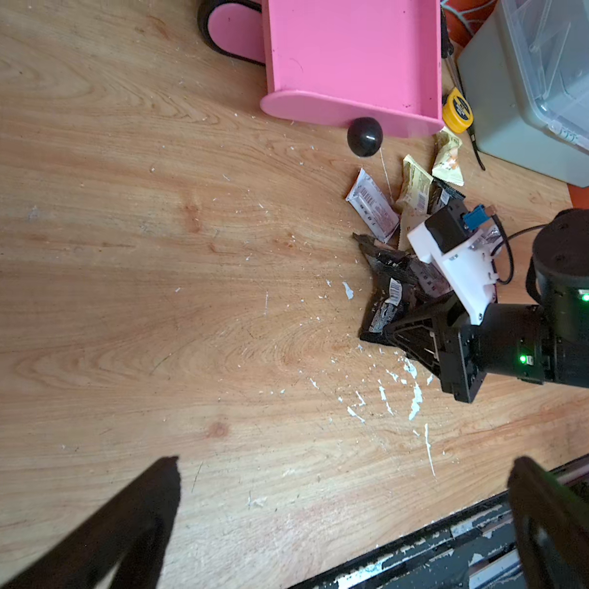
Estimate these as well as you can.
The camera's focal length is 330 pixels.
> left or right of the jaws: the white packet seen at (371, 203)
Relative to the gripper, the white packet seen at (371, 203) is on the right.
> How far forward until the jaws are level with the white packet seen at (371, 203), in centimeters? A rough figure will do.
Moving straight along its axis, the tool tip reaches the level of the white packet seen at (371, 203) after 32cm.
